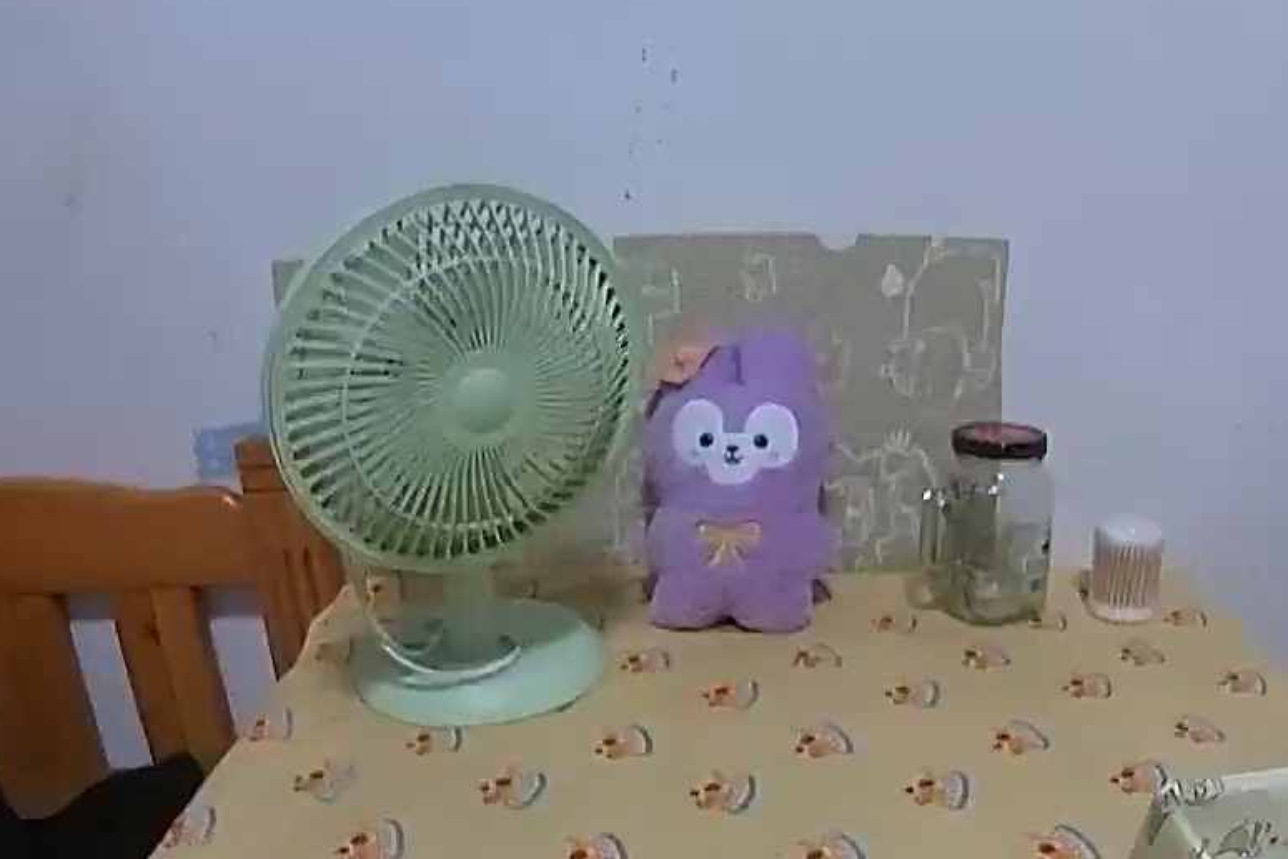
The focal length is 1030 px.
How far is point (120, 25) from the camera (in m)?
0.646
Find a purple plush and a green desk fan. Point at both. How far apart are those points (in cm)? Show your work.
Purple plush: pixel (739, 543), depth ≈ 72.7 cm
Green desk fan: pixel (453, 355), depth ≈ 50.9 cm
Gap in the image plane ≈ 17.2 cm
Depth gap = 72.7 - 50.9 = 21.8 cm
Distance = √(gap in the image plane² + depth gap²) = √(17.2² + 21.8²) = 27.8 cm
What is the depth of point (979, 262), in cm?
77.9
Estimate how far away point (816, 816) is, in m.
0.528
